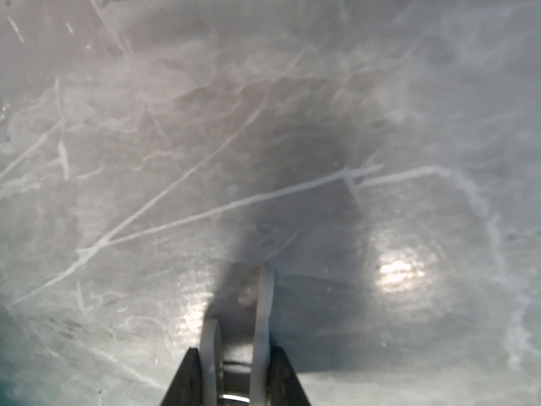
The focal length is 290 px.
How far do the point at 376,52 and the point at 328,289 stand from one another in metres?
0.061

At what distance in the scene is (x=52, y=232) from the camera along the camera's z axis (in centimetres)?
9.3

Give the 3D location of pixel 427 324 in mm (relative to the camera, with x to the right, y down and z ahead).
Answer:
(44, 33, 90)

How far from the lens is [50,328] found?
0.343 feet

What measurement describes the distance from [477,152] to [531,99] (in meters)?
0.014

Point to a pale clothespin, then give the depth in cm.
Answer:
[261, 314], 8.9 cm

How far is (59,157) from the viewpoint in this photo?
85 mm

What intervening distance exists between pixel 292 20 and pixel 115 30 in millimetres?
48

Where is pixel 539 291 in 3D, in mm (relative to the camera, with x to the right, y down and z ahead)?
(69, 21, 85)

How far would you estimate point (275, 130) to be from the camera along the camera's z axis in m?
0.078

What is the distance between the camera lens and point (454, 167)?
7.8 centimetres

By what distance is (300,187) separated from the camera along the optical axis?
0.082 m

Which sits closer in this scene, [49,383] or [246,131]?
[246,131]

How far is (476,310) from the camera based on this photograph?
0.287 feet

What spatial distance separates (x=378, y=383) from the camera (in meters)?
0.097

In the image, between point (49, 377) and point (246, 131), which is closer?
point (246, 131)
